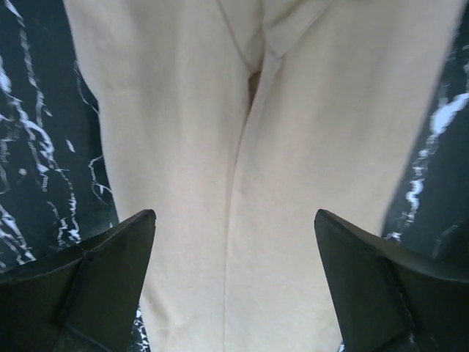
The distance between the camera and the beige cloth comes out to 18.9 cm.
